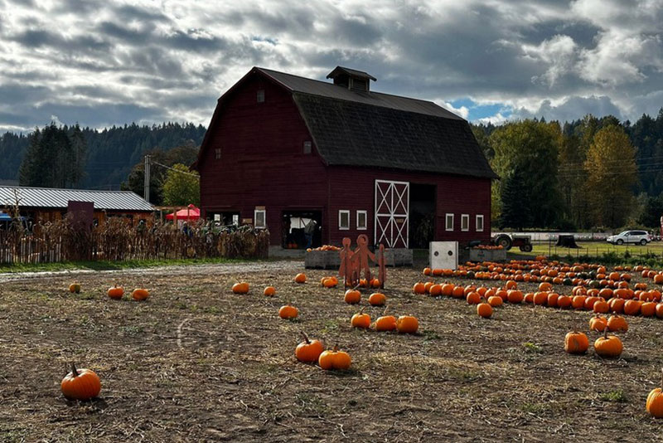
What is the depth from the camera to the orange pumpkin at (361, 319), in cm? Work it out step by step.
Edge pixels: (350, 320), (371, 320)
Physical size parallel to the image plane ≈ 29.2 cm
Size in the image = 371 - 350 = 21 px
Focal length ≈ 720 px
Distance = focal length × physical size / size in the image = 720 × 29.2 / 21 = 1001.1 cm
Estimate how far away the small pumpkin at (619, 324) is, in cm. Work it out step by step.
Edge pixels: (606, 324), (628, 324)
Physical size parallel to the image plane ≈ 30.0 cm
Size in the image = 628 - 606 = 22 px
Distance = focal length × physical size / size in the image = 720 × 30.0 / 22 = 981.8 cm
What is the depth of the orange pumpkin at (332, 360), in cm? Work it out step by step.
Edge pixels: (317, 360), (352, 360)
Physical size parallel to the image plane ≈ 33.7 cm
Size in the image = 352 - 317 = 35 px
Distance = focal length × physical size / size in the image = 720 × 33.7 / 35 = 693.3 cm
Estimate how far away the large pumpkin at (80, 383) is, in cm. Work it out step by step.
Edge pixels: (60, 384), (101, 384)
Physical size parallel to the image plane ≈ 32.7 cm
Size in the image = 101 - 60 = 41 px
Distance = focal length × physical size / size in the image = 720 × 32.7 / 41 = 574.2 cm
